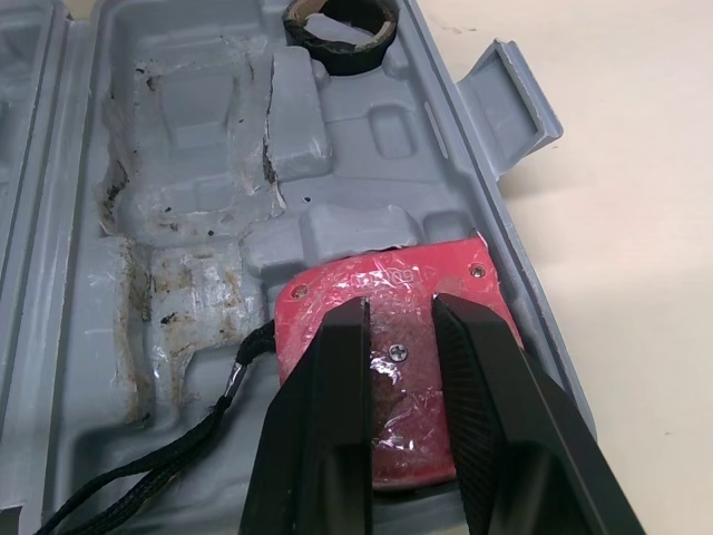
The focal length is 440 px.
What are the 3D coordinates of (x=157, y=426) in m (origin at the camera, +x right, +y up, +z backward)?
(-0.050, -0.040, -0.107)

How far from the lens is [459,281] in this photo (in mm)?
107

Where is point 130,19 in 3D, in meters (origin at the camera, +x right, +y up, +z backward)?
(-0.090, 0.097, -0.171)

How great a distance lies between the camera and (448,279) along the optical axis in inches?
4.23

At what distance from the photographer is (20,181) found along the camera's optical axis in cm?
12.6

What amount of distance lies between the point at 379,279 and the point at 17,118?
14.9 cm

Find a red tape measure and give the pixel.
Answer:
(418, 285)

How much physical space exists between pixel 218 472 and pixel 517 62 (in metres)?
0.135

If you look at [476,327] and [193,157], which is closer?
[476,327]

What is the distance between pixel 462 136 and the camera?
13.2 cm

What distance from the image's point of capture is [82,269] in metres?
0.115

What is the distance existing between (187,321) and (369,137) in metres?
0.084

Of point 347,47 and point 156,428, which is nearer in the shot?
point 156,428

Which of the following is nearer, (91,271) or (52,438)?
(52,438)

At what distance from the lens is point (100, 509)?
9.5 centimetres

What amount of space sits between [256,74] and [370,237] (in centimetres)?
9.4

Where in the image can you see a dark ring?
(340,22)

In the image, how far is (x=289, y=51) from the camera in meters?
0.157

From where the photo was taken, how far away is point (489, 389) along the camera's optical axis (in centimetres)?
6.6
